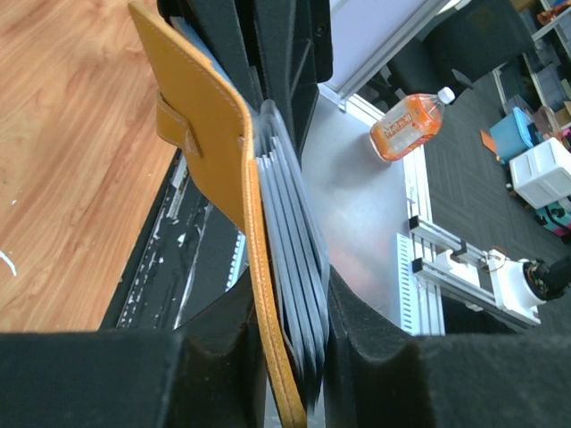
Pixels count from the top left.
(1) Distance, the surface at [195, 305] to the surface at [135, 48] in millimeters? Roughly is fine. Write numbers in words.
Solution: Four hundred thirty-four millimetres
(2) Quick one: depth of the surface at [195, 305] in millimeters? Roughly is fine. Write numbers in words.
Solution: Five hundred three millimetres
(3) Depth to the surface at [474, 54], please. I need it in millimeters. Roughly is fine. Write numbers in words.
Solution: Two thousand two hundred forty-eight millimetres
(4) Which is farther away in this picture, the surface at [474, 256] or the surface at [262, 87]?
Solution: The surface at [474, 256]
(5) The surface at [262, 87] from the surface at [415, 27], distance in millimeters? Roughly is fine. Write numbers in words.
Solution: Seven hundred seventy-five millimetres
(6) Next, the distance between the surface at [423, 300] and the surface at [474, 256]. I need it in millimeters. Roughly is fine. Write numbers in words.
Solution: Two hundred forty millimetres
